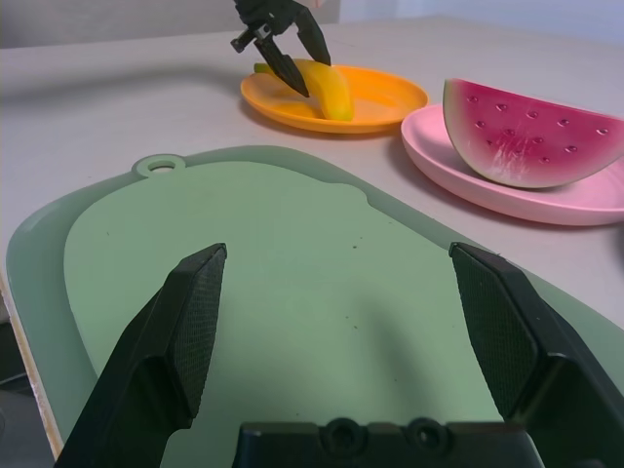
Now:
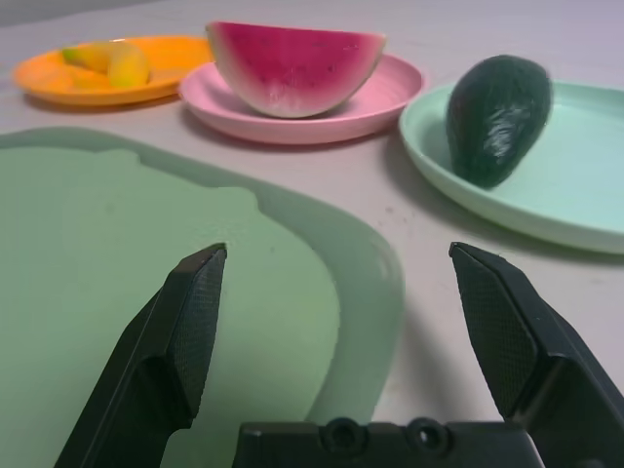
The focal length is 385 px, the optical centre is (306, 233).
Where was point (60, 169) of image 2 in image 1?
[288, 189]
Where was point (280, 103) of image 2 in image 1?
[501, 169]
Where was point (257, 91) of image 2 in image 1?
[481, 152]
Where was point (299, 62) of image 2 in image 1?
[536, 135]
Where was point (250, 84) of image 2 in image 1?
[475, 145]
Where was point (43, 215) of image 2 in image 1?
[283, 234]
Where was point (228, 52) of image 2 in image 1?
[462, 111]
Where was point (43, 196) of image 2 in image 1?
[279, 214]
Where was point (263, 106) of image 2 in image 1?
[482, 168]
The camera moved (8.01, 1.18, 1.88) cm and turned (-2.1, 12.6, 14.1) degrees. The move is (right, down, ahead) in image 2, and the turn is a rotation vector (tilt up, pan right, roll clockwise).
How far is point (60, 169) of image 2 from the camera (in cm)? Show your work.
In image 1: (288, 189)
Lens distortion: small
With the camera's turn undone = (288, 189) rotated by (2.1, -12.6, -14.1) degrees = (189, 189)
Parallax in x = 189 - 60 = 129 px
Pixels from centre = 189 - 306 = -117 px
Depth = (focal length * move right - pixels from centre * move ahead) / parallax = (385 * 8.01 - (-117) * 1.88) / 129 = (3083.85 - (-219.96)) / 129 = 3303.81 / 129 = 25.6 cm
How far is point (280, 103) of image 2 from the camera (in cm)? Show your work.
In image 1: (501, 169)
Lens distortion: small
With the camera's turn undone = (501, 169) rotated by (2.1, -12.6, -14.1) degrees = (385, 127)
Parallax in x = 385 - 280 = 105 px
Pixels from centre = 385 - 306 = 79 px
Depth = (focal length * move right - pixels from centre * move ahead) / parallax = (385 * 8.01 - 79 * 1.88) / 105 = (3083.85 - 148.52) / 105 = 2935.33 / 105 = 28.0 cm
